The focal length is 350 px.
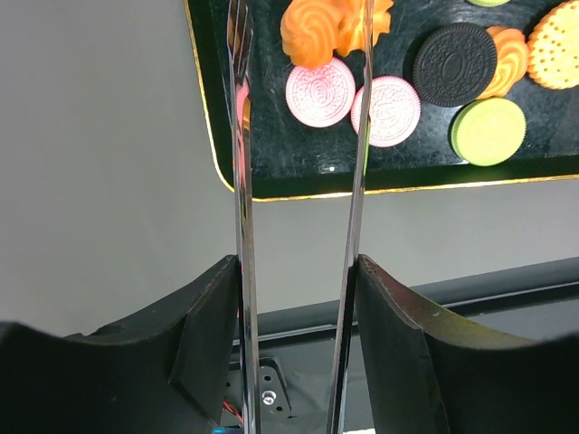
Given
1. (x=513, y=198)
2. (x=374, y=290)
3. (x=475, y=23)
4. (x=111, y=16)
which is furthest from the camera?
(x=513, y=198)

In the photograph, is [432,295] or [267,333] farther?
[267,333]

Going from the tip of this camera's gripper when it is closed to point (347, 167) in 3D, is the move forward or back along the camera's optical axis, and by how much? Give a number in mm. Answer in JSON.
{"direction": "forward", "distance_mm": 106}

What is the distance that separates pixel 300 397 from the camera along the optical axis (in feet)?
1.111

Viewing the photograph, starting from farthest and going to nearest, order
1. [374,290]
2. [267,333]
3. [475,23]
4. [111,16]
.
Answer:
[267,333], [111,16], [475,23], [374,290]

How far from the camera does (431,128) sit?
0.788ft

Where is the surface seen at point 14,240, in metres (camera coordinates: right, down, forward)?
(-0.239, 0.020, 0.298)

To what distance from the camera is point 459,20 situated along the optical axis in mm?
214

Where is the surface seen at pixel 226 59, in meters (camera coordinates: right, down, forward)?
(-0.045, -0.105, 0.232)

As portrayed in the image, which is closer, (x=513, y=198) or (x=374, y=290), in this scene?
(x=374, y=290)

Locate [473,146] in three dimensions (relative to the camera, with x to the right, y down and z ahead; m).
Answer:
(0.120, -0.047, 0.235)

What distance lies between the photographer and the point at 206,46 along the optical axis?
0.221 metres

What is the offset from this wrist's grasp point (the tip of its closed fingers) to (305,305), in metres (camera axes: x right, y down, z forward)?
(0.009, 0.057, 0.159)

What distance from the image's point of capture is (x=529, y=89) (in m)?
0.225

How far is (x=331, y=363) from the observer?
0.324 meters

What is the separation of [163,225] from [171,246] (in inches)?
0.76

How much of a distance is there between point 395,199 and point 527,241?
0.366ft

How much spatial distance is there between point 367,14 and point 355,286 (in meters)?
0.158

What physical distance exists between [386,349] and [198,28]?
0.208 metres

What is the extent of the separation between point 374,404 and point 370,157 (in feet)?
0.579

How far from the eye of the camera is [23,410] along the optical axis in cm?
3.8

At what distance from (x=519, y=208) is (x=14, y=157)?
38.7cm

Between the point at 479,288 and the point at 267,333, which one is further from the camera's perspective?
the point at 267,333

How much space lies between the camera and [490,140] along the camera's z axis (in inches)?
9.15

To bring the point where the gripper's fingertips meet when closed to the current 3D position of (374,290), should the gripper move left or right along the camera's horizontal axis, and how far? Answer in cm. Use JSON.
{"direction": "right", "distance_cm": 2.3}

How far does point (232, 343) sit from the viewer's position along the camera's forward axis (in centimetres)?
12.8

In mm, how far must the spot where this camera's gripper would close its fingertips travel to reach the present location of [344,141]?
126
